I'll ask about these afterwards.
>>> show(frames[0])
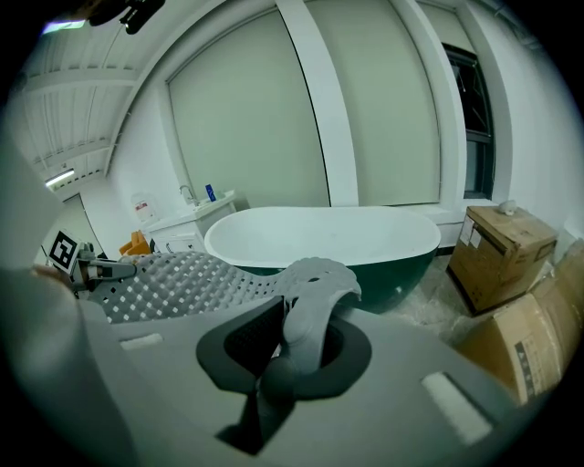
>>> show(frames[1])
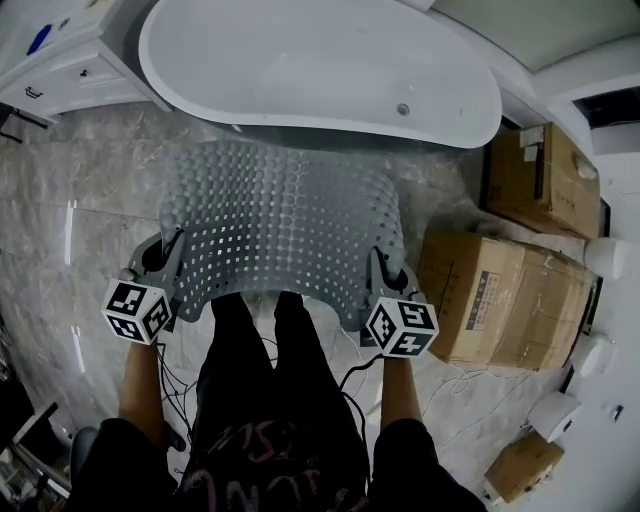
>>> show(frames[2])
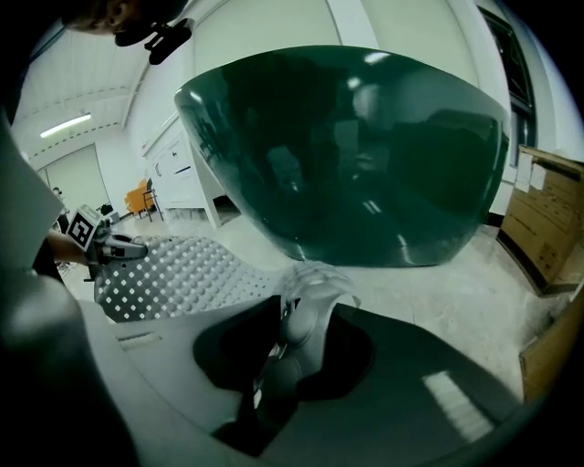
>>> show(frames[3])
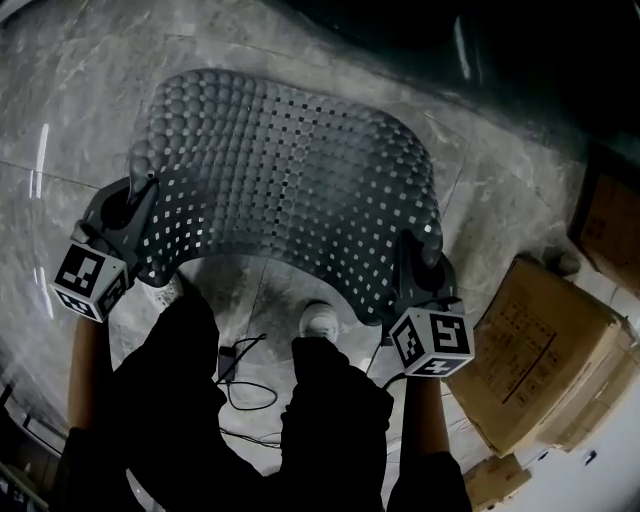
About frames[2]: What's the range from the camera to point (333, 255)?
Around 42.6 cm.

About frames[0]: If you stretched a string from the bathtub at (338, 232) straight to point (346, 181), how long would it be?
Around 36.9 cm.

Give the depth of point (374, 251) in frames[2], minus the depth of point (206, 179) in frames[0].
-97.5 cm.

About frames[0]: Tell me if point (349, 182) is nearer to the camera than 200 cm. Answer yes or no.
Yes.

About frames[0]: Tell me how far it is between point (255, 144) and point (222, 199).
Around 55.4 cm.

